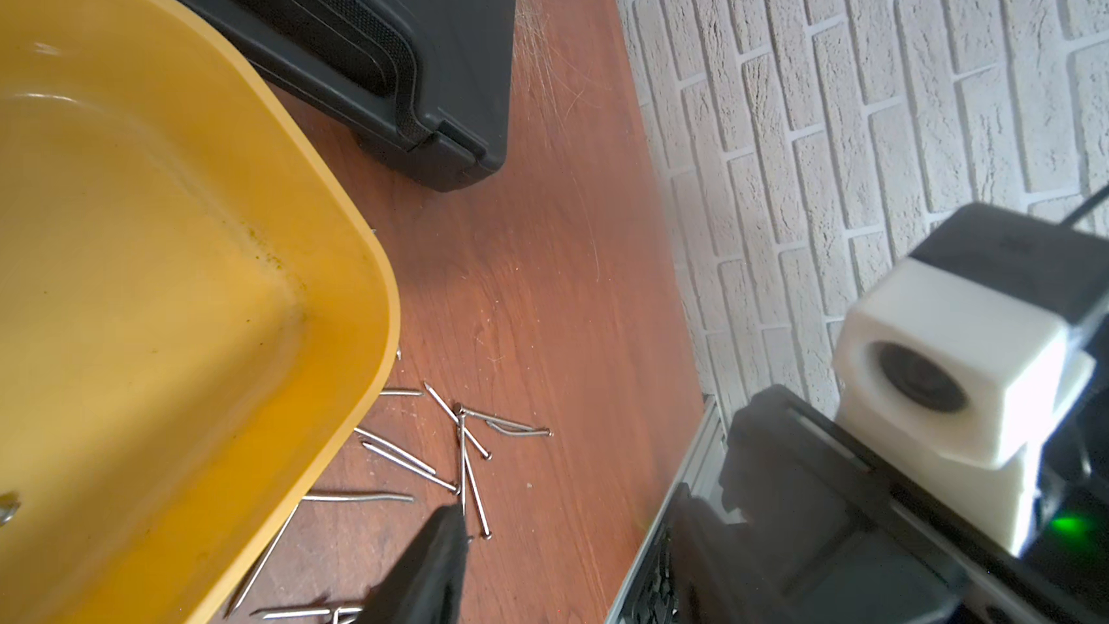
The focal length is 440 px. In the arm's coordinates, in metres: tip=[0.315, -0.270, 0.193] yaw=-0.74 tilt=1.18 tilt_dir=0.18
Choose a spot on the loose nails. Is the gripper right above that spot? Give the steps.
Loose nails: at (414, 459)
Spot straight below the gripper: (311, 488)
Error right in the picture ~ 0.092 m
Error up in the picture ~ 0.005 m
Picture right, in the arm's axes = (cos(yaw), sin(yaw)) = (cos(-0.74), sin(-0.74)) = (0.738, -0.674)
Picture up, in the arm's axes = (-sin(yaw), cos(yaw)) = (0.674, 0.738)
Move = error right * picture right + error up * picture up = 0.092 * (0.738, -0.674) + 0.005 * (0.674, 0.738) = (0.071, -0.058) m
Goal = tip + move = (0.315, -0.270) + (0.071, -0.058) = (0.386, -0.328) m
Length of the move = sqrt(0.071**2 + (-0.058)**2) = 0.092 m
Lined up (within 0.02 m)? 0.092 >= 0.02, so no
